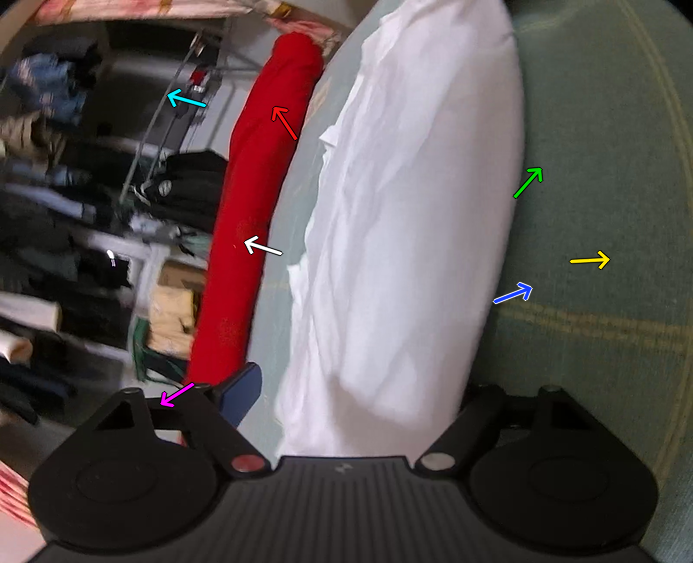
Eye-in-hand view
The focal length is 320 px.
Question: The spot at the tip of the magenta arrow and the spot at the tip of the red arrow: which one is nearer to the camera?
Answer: the spot at the tip of the magenta arrow

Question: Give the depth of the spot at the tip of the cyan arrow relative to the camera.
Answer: 178.7 centimetres

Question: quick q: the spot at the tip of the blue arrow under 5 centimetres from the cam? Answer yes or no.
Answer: no

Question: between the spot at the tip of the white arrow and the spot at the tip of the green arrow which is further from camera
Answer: the spot at the tip of the white arrow

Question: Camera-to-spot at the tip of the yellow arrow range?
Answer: 7.1 centimetres

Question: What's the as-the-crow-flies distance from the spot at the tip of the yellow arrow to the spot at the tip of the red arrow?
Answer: 66.2 centimetres

